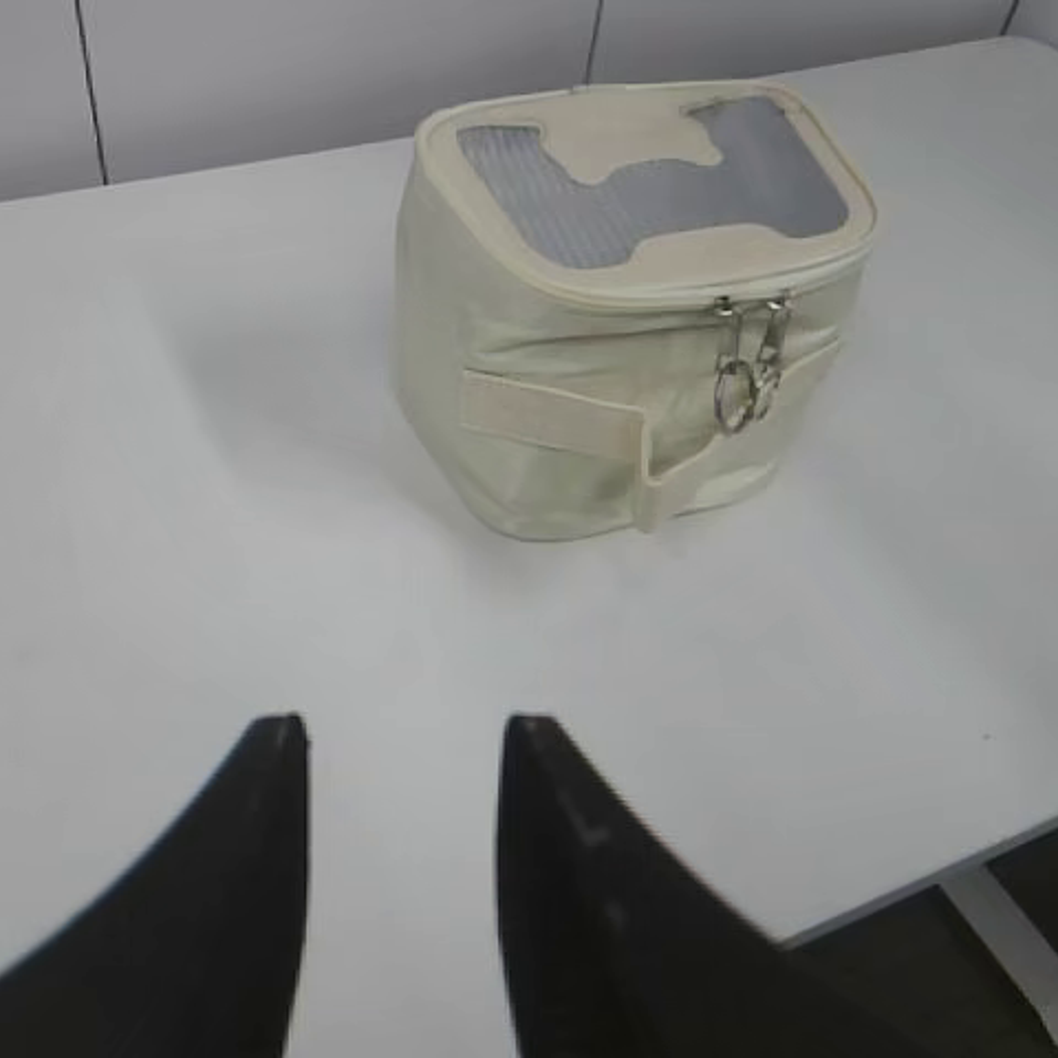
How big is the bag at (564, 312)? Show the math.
Physical span ≈ 18.6 cm
Edge pixels: (397, 319), (851, 302)
Apparent span = sqrt((851 - 397)^2 + (319 - 302)^2) = 454 px
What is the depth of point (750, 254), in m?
0.398
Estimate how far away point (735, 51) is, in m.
0.860
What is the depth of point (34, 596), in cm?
45.2
